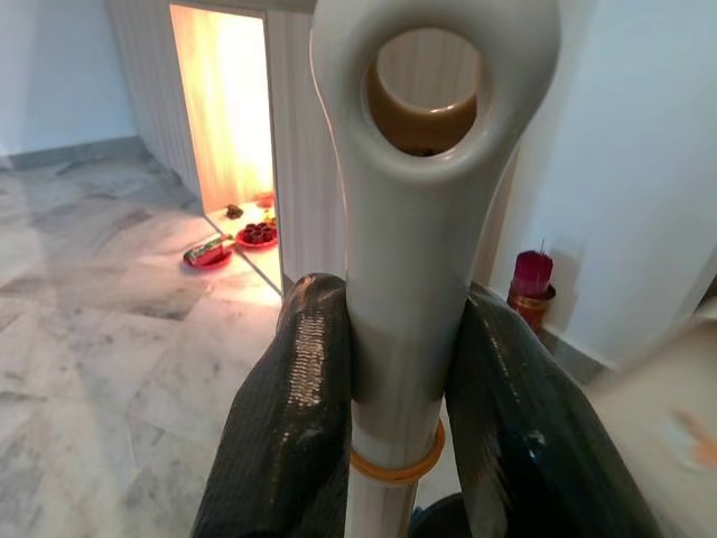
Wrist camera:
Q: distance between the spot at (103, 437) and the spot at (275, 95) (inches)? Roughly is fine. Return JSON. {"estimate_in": 33}
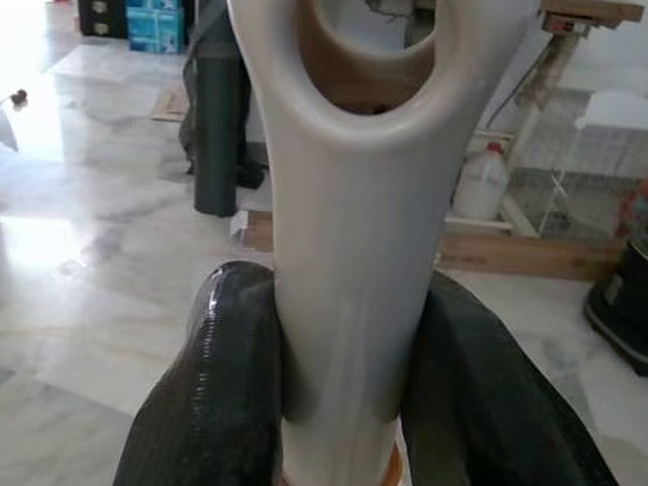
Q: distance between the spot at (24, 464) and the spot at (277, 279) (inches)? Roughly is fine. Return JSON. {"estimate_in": 40}
